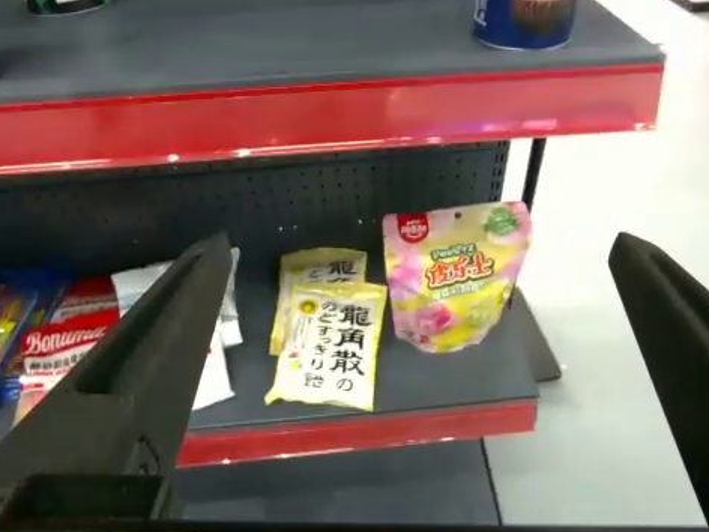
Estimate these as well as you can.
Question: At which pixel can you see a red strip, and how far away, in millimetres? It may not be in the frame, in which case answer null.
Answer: column 350, row 119, 303 millimetres

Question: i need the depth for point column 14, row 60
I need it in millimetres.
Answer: Approx. 346 millimetres

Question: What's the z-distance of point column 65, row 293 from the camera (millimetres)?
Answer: Approx. 765 millimetres

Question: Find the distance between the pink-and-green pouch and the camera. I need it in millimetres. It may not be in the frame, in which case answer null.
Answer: Approx. 575 millimetres

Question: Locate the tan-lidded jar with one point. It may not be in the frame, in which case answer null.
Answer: null

